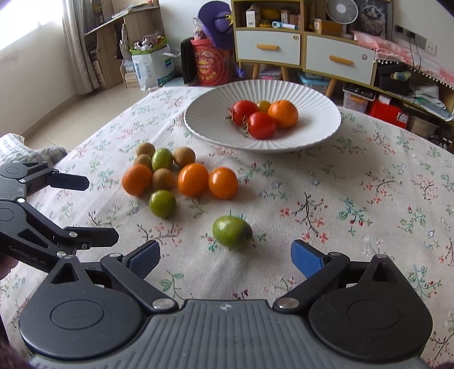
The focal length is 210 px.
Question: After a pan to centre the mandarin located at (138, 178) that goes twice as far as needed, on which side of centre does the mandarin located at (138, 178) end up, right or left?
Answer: right

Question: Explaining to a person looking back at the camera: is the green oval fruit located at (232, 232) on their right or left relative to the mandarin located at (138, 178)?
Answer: left

